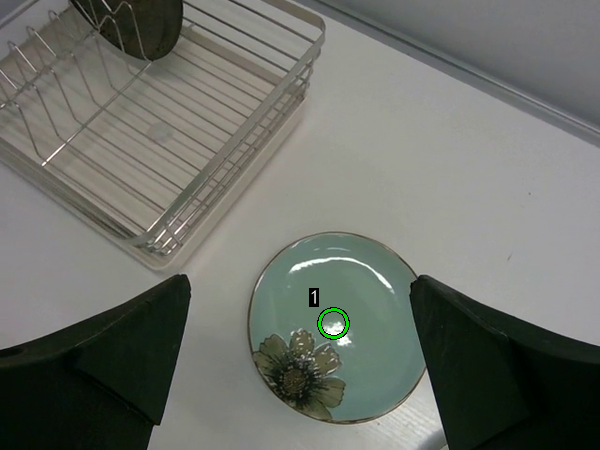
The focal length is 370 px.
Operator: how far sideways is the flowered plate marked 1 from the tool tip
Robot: Right by 1.3 inches.
